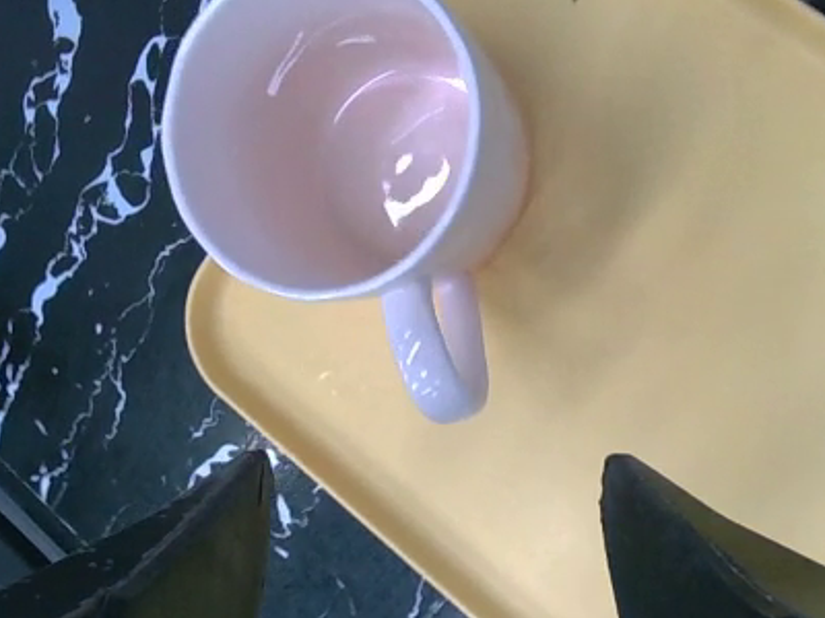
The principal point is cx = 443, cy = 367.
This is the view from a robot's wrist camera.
### What is the position of the mug relative to the gripper's fingertip point, as x, y, z in centimetres with camera axes x right, y down, z forward?
[-3.3, -9.9, 13.8]

### How far is the handle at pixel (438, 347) from the closed-fingertip point along each camera axis (x right, y down, z forward)? Report x, y, z in centimetres, measured from the fingertips.
[0.0, -2.5, 6.1]

